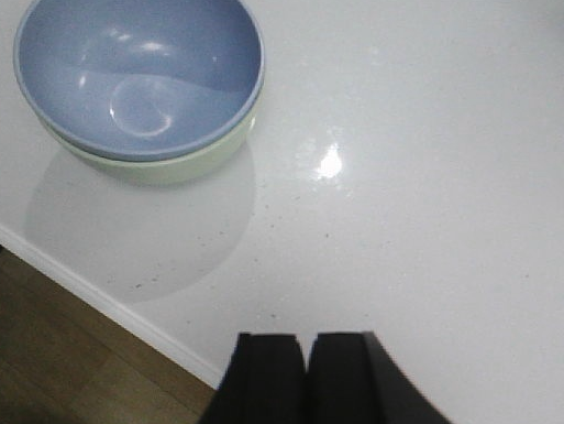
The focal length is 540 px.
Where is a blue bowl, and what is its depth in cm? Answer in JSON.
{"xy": [137, 65], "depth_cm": 37.0}
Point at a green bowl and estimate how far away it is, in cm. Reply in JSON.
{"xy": [163, 166], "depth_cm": 29.8}
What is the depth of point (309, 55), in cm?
40.7
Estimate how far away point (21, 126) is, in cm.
37.0
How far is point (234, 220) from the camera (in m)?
0.342
